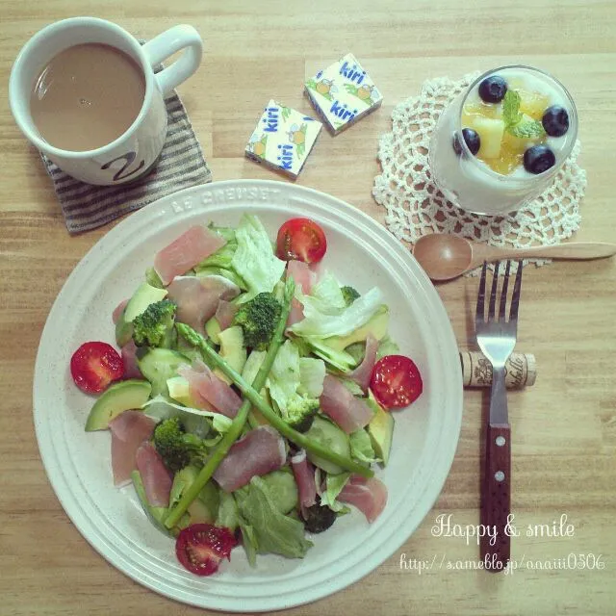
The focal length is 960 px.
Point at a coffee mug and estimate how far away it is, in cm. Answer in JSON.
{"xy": [149, 115], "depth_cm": 53.5}
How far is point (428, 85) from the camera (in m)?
0.608
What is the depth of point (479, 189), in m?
0.562
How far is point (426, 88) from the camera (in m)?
0.608
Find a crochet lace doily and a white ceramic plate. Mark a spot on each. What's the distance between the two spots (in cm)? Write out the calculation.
Crochet lace doily: at (436, 209), depth ≈ 60.2 cm
White ceramic plate: at (91, 451), depth ≈ 58.3 cm
Gap in the image plane ≈ 25.9 cm
Depth gap = 60.2 - 58.3 = 1.9 cm
Total distance = √(gap in the image plane² + depth gap²) = √(25.9² + 1.9²) = 26.0 cm
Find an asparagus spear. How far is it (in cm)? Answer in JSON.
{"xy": [240, 415], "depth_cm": 55.1}
